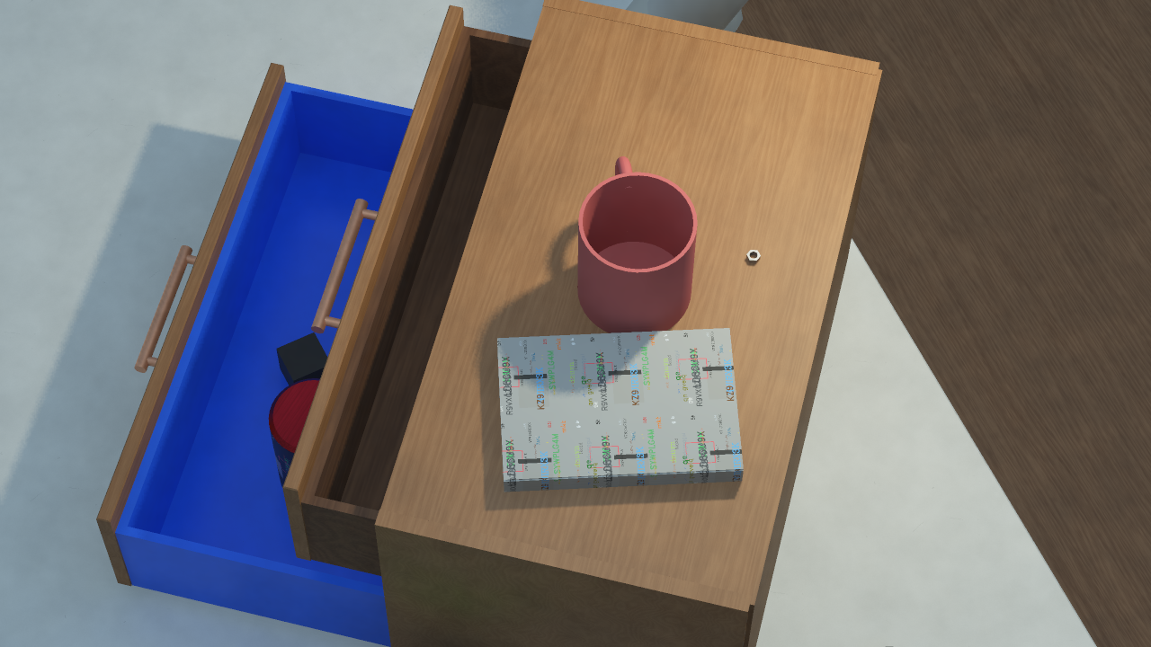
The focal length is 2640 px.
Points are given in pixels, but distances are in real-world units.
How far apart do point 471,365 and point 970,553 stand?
51.9cm

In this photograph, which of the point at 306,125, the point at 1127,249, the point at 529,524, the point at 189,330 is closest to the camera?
the point at 529,524

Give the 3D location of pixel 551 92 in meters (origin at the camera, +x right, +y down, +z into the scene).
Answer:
(-0.020, -0.190, 2.166)

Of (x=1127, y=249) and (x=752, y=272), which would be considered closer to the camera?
(x=752, y=272)

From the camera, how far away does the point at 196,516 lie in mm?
2282

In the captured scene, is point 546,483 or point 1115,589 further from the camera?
point 1115,589

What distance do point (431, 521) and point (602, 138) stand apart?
0.369 m

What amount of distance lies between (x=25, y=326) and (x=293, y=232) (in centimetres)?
25.7

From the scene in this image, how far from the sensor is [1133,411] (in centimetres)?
320.6

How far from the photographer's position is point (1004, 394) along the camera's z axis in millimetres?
3216

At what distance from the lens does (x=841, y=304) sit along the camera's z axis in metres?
2.413

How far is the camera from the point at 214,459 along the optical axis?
2.310 m

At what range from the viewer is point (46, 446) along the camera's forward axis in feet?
7.657

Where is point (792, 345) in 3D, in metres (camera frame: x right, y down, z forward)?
(0.168, 0.017, 2.047)

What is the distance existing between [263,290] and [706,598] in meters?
0.638

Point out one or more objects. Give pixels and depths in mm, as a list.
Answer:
- cube [302,358]: 2319 mm

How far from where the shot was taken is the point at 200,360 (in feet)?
7.486

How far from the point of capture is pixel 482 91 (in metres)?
2.310
